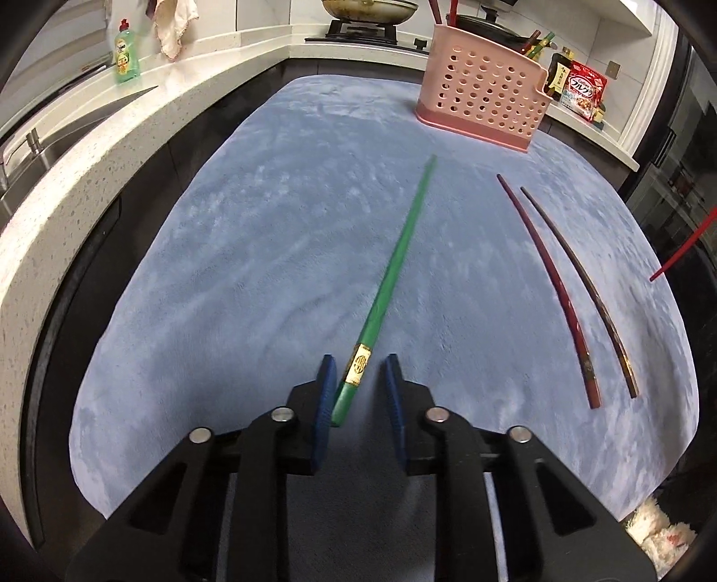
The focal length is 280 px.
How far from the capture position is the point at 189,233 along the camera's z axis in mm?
157

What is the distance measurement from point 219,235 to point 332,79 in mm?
431

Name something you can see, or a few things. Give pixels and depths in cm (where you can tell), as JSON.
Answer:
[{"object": "green soap bottle", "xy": [127, 54]}, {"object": "green chopstick", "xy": [395, 269], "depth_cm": 16.0}, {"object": "pink perforated basket", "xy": [484, 103], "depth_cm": 27.0}, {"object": "white counter", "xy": [90, 170]}, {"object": "blue mat", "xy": [269, 269], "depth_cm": 14.9}]

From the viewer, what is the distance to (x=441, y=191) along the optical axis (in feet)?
0.70

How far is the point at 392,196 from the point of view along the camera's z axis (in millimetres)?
198

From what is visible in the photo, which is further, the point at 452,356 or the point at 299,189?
the point at 299,189

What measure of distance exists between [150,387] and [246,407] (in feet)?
0.18

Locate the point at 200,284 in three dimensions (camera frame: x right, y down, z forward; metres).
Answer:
(-0.090, -0.004, 0.138)

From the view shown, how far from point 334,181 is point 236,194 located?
0.07m

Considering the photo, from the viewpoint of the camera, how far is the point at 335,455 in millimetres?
102

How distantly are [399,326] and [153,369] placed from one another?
13.1cm

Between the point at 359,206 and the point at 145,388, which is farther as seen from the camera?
the point at 359,206

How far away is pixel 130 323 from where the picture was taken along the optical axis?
11.7 cm

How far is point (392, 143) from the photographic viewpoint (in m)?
0.25

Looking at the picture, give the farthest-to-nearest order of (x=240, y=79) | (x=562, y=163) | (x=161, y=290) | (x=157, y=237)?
(x=562, y=163), (x=240, y=79), (x=157, y=237), (x=161, y=290)

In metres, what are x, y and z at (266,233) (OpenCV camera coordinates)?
(-0.058, -0.035, 0.163)

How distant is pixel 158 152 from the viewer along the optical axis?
20.1 cm

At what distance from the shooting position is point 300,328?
0.433 feet
